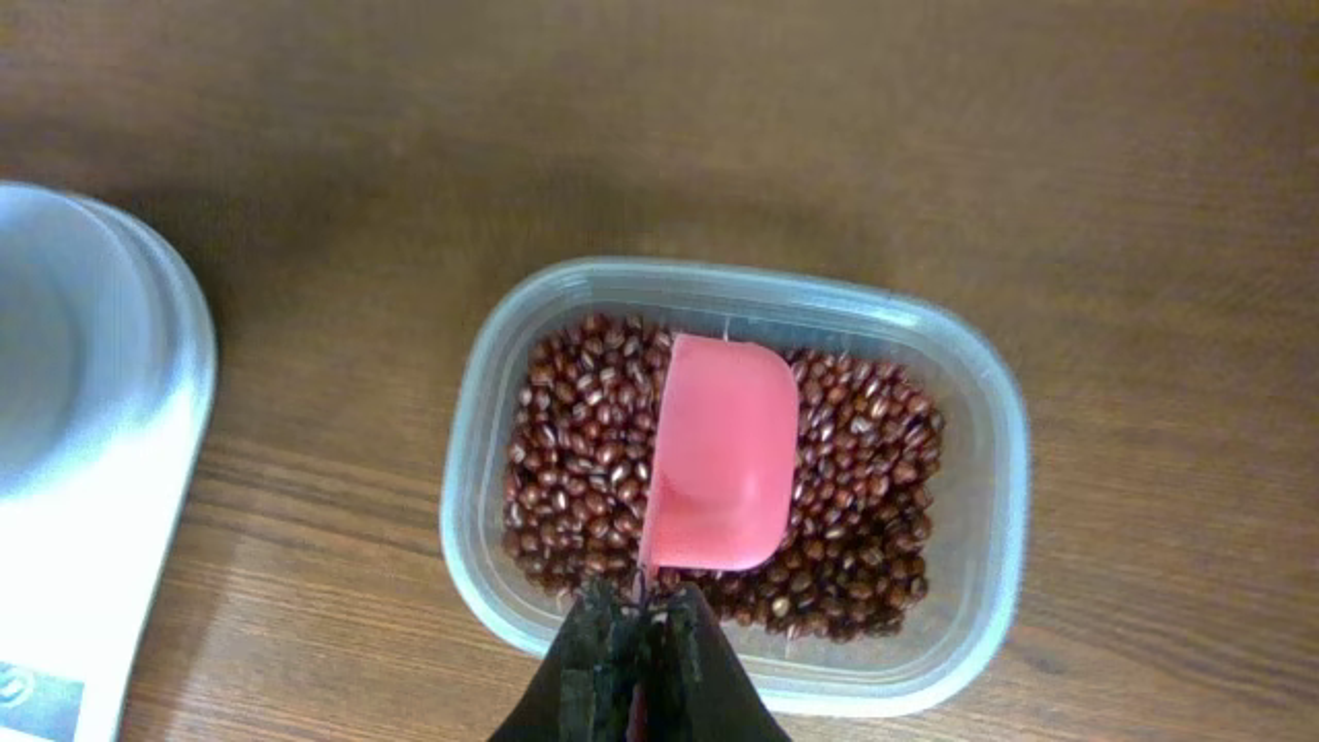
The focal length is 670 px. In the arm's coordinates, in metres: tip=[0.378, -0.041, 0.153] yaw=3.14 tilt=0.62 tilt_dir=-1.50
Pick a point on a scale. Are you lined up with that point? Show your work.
Scale: pixel (108, 332)
Spot straight below the gripper: (678, 544)
Offset right in the image: about -0.209 m
Offset up in the image: about 0.076 m
Image right, in the arm's axes = (cos(yaw), sin(yaw)) = (cos(3.14), sin(3.14)) = (-1.000, 0.002)
Image up, in the arm's axes = (-sin(yaw), cos(yaw)) = (-0.002, -1.000)
Move = offset right * image right + offset up * image up = -0.209 * (-1.000, 0.002) + 0.076 * (-0.002, -1.000) = (0.209, -0.076) m
Goal = tip + move = (0.378, -0.041) + (0.209, -0.076) = (0.587, -0.117) m
Length of the move = sqrt(0.209^2 + (-0.076)^2) = 0.222 m
Lined up (within 0.02 m)? 0.222 >= 0.02, so no
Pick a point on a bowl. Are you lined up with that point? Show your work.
Bowl: pixel (887, 677)
Spot straight below the gripper: (678, 544)
Offset right in the image: about 0.059 m
Offset up in the image: about -0.031 m
Image right, in the arm's axes = (cos(yaw), sin(yaw)) = (cos(3.14), sin(3.14)) = (-1.000, 0.002)
Image up, in the arm's axes = (-sin(yaw), cos(yaw)) = (-0.002, -1.000)
Move = offset right * image right + offset up * image up = 0.059 * (-1.000, 0.002) + (-0.031) * (-0.002, -1.000) = (-0.059, 0.031) m
Goal = tip + move = (0.378, -0.041) + (-0.059, 0.031) = (0.319, -0.010) m
Length of the move = sqrt((-0.059)^2 + 0.031^2) = 0.067 m
Lined up (within 0.02 m)? 0.067 >= 0.02, so no
